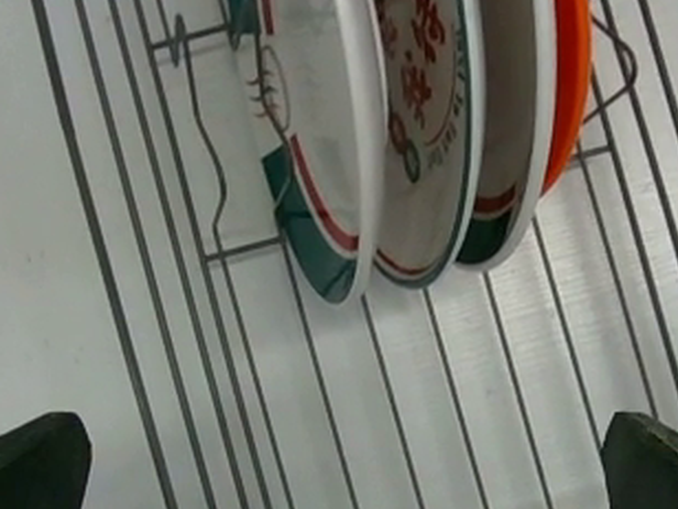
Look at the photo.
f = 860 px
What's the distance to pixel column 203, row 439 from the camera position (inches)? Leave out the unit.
17.0
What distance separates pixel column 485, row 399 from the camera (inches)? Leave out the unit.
16.7
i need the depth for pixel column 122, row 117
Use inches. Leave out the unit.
17.8
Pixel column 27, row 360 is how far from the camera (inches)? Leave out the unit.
17.4
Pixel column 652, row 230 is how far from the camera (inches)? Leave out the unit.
17.0
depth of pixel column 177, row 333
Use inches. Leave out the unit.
17.3
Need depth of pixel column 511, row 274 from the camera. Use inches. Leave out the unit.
16.9
